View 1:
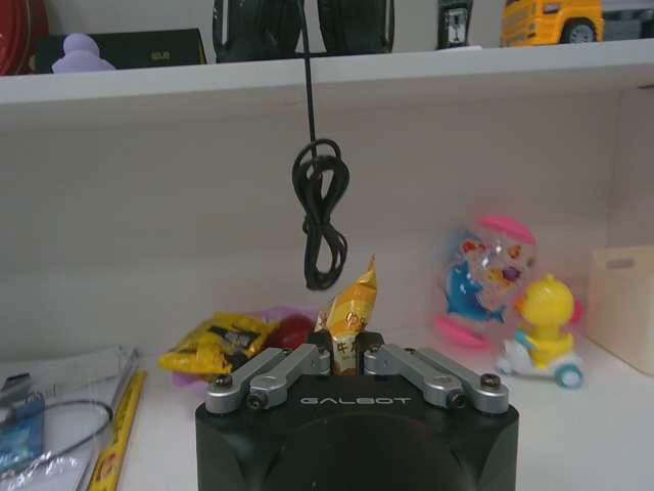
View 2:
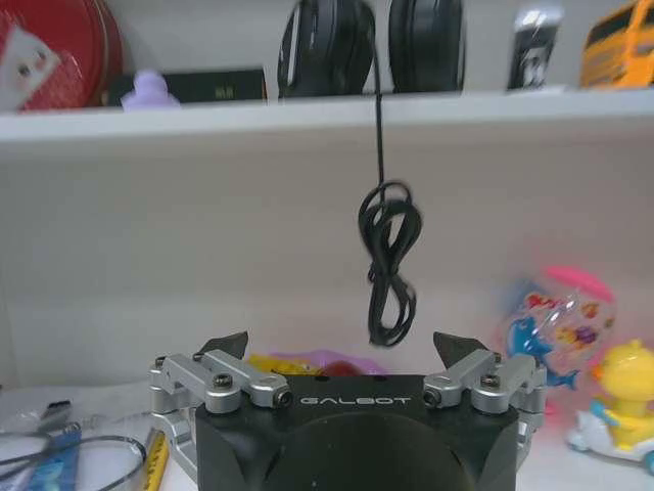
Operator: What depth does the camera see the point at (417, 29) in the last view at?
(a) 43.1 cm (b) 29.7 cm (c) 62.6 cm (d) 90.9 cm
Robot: (b)
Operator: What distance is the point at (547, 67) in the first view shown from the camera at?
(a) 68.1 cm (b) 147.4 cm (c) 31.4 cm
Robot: (c)
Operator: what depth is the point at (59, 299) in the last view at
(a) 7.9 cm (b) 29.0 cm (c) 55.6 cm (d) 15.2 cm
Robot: (c)
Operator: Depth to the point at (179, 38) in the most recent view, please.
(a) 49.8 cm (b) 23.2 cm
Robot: (a)
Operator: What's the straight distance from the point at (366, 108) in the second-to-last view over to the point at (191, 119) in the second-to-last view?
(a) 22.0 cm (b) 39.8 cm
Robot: (a)
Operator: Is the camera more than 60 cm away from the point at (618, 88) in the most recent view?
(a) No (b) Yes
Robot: (a)
